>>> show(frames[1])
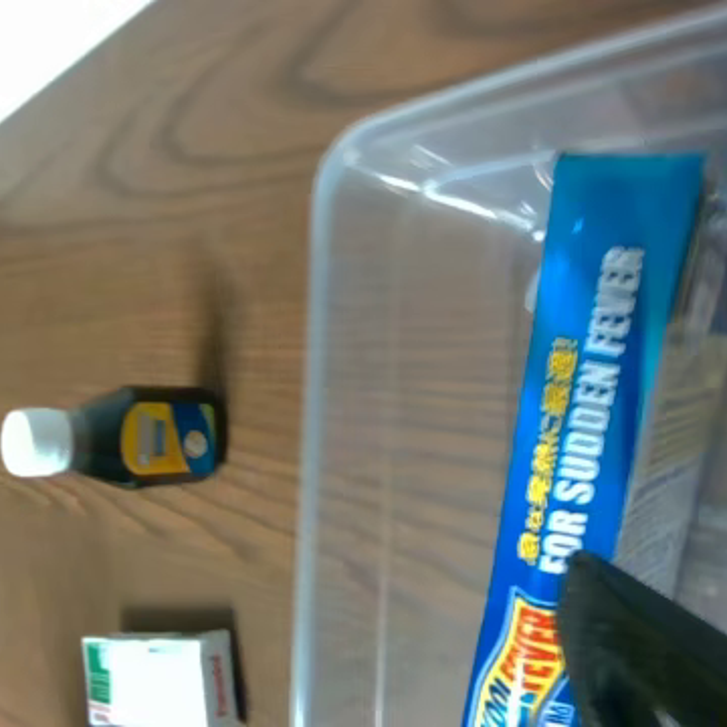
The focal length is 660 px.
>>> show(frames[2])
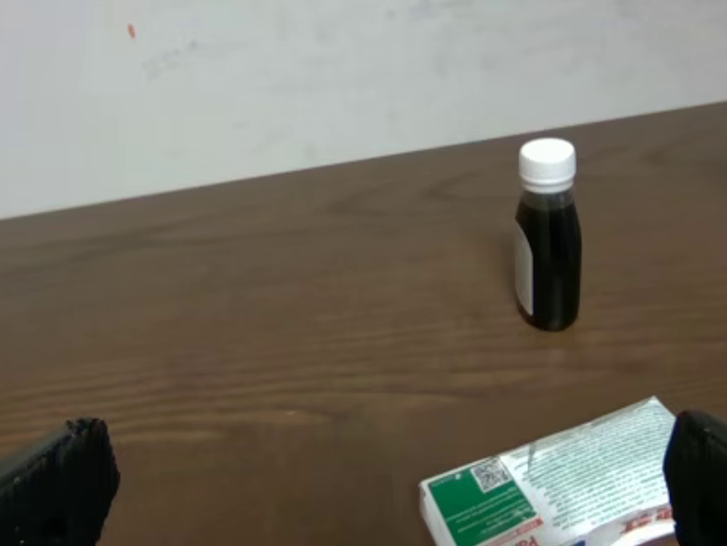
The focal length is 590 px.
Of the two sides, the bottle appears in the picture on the right.
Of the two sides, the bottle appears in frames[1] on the left.
